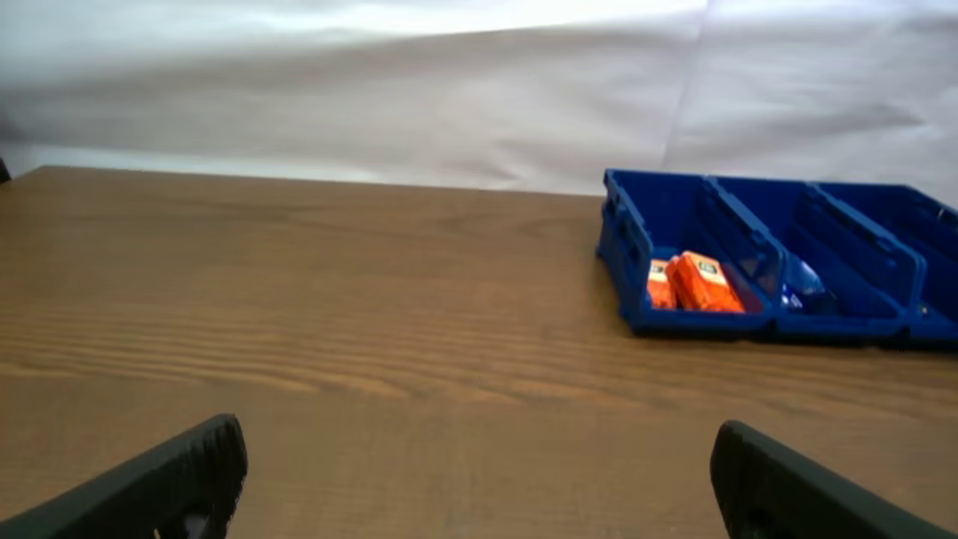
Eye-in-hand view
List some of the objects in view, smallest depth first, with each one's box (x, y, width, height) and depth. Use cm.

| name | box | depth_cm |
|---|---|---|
| blue plastic bin | [717, 178, 208, 162] | 37.3 |
| orange snack packet | [666, 252, 79, 61] | 37.5 |
| blue snack packet | [781, 255, 57, 59] | 39.0 |
| orange snack packet | [647, 259, 30, 49] | 39.9 |
| blue plastic bin | [817, 183, 141, 160] | 42.9 |
| blue plastic bin | [597, 169, 186, 168] | 47.7 |

